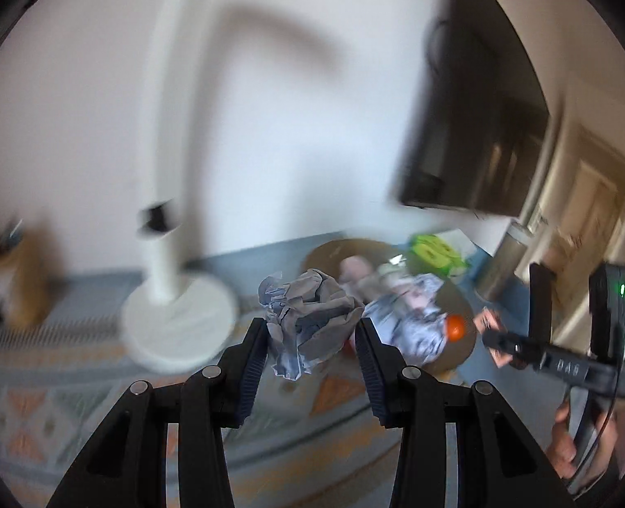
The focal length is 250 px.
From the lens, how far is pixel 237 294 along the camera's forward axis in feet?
1.172

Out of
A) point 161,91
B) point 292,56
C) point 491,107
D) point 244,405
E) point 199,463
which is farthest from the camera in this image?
point 491,107

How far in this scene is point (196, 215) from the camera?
338mm

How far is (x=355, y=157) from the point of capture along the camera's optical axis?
41.5 cm

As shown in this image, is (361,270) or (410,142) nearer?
(361,270)

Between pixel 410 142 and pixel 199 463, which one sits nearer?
pixel 199 463

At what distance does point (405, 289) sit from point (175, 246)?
0.293 m

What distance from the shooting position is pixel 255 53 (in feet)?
0.785

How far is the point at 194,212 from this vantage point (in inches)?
13.10

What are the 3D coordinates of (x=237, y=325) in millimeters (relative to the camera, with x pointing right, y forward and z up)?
(-99, 311, -94)

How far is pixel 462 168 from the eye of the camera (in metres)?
0.420

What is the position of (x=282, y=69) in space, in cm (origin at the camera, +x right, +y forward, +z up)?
(-3.8, 26.8, 24.7)

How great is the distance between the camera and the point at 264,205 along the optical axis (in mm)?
388

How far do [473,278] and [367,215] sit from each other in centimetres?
34.5

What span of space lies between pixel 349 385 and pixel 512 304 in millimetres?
498

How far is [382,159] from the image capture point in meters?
0.445

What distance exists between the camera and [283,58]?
0.849 feet

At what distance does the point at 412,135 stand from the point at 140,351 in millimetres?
573

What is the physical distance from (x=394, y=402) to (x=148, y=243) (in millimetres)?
282

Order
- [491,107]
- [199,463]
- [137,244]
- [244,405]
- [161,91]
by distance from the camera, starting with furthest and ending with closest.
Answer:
[491,107], [137,244], [161,91], [244,405], [199,463]

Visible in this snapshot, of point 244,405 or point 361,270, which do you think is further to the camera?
point 361,270

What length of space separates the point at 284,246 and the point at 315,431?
0.308 metres

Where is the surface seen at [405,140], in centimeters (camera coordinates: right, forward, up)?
(18.5, 44.1, 22.6)
